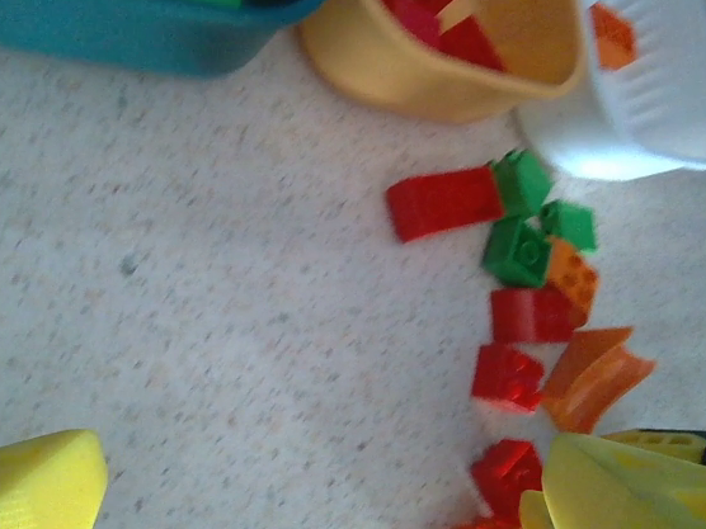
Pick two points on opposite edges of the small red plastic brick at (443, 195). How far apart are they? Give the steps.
Actual size ~ 3.0 cm
Endpoints: (438, 174), (451, 228)
Size in the image = sqrt((451 - 438)**2 + (228 - 174)**2) = 56 px
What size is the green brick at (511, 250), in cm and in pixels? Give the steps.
Actual size ~ 3.9 cm
Endpoints: (486, 244), (549, 260)
Size in the image = sqrt((549 - 486)**2 + (260 - 244)**2) = 65 px
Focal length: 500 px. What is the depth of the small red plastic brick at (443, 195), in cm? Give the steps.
Distance = focal length * actual size / size in the image = 500 * 3.0 / 56 = 26.8 cm
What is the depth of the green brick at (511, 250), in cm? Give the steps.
Distance = focal length * actual size / size in the image = 500 * 3.9 / 65 = 30.0 cm
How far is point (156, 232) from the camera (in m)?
0.210
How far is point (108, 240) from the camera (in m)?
0.200
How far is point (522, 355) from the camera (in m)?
0.271
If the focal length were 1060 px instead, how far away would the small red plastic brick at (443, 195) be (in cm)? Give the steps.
Distance = focal length * actual size / size in the image = 1060 * 3.0 / 56 = 56.8 cm
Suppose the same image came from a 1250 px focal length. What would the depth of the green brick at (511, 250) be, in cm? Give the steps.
Distance = focal length * actual size / size in the image = 1250 * 3.9 / 65 = 75.0 cm
